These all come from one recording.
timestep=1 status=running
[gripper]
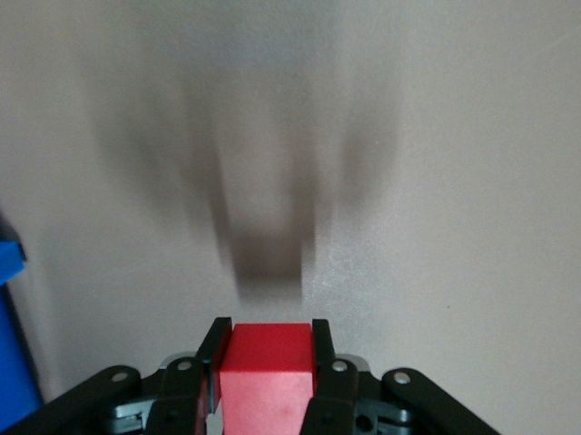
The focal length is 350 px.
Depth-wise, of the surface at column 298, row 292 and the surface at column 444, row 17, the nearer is the surface at column 444, row 17.
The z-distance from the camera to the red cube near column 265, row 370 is 121 mm.
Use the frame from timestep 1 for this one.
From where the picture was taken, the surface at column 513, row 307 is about 194 mm away.
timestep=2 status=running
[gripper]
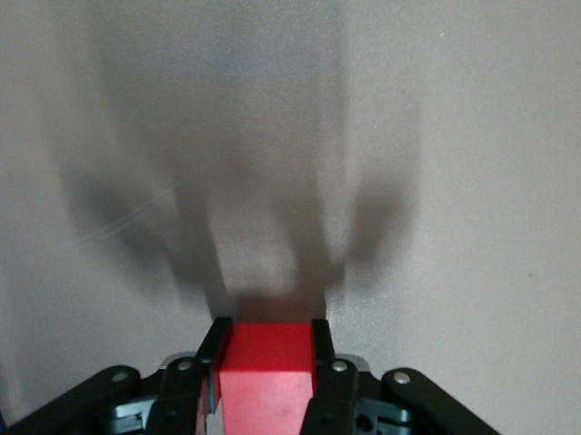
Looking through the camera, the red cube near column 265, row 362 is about 126 mm away.
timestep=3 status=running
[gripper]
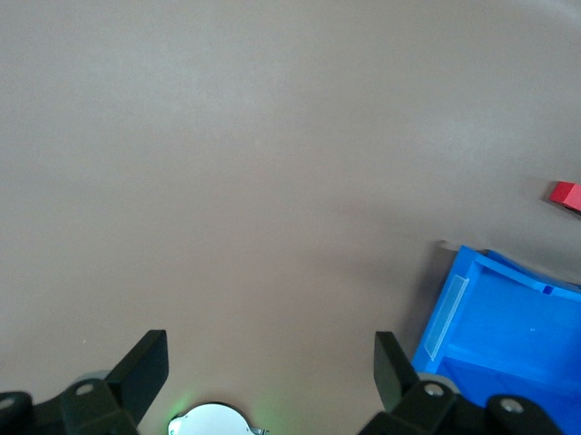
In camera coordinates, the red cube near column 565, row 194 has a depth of 569 mm.
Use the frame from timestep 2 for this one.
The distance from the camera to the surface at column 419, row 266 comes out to 145 mm.
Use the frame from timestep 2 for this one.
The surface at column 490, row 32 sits 113 mm from the camera.
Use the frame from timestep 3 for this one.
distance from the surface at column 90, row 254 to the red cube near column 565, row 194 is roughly 823 mm
